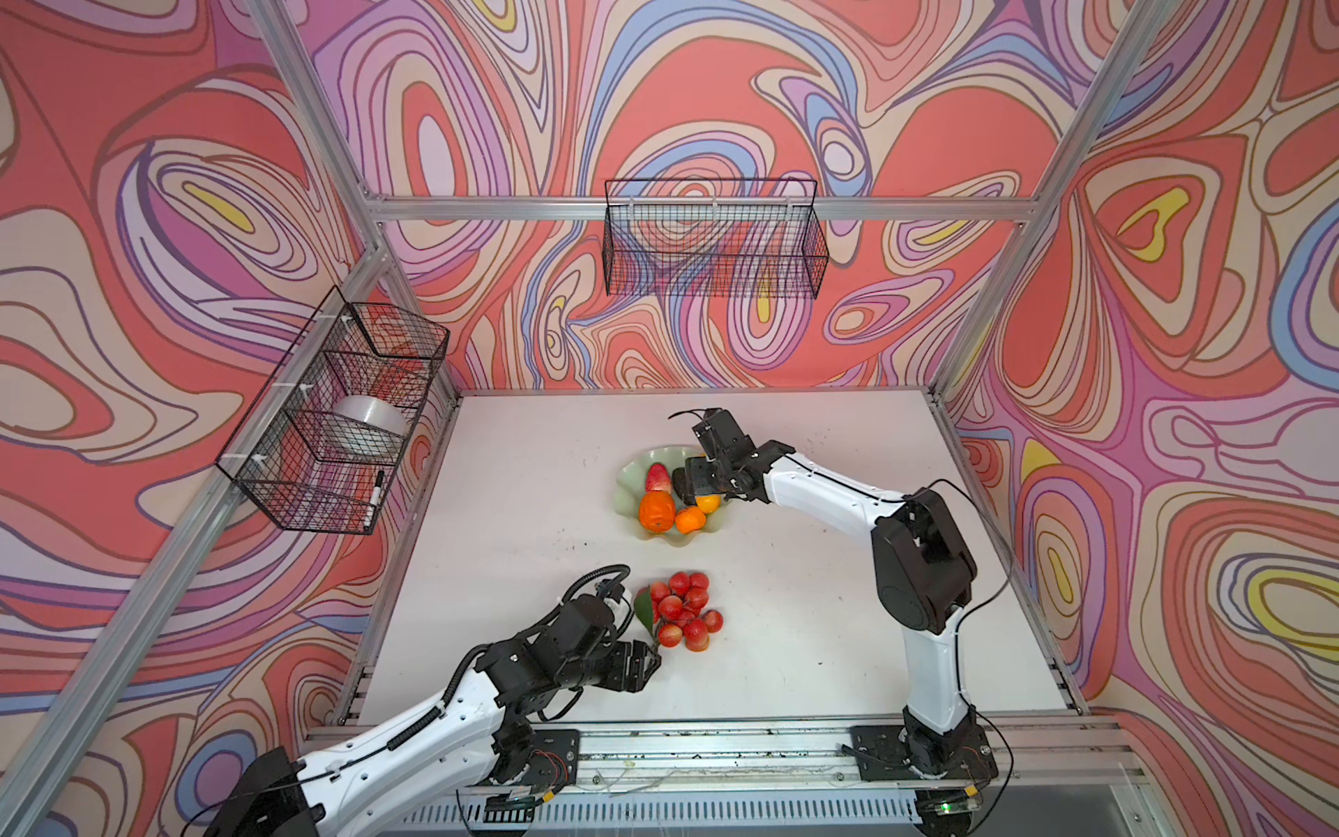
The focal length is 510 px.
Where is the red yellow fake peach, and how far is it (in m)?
(657, 478), 1.019 m
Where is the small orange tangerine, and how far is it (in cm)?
(687, 518), 95.7 cm
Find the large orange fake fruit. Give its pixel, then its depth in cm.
(657, 508), 96.0 cm
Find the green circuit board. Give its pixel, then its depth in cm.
(501, 807), 72.1 cm
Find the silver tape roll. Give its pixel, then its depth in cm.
(362, 417), 75.8 cm
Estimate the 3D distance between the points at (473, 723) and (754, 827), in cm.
43.1
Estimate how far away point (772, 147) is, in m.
0.880
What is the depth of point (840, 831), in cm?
69.4
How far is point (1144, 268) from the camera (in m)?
0.739
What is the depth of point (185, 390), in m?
0.588
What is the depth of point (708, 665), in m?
0.841
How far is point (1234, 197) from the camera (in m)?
0.612
